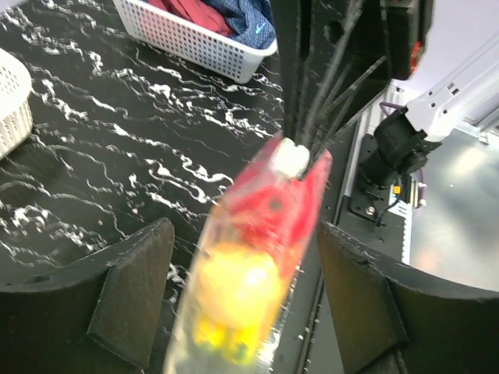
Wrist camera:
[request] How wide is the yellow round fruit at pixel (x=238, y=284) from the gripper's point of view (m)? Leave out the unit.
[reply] 0.068
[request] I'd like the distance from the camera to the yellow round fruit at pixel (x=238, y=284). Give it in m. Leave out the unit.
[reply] 0.230
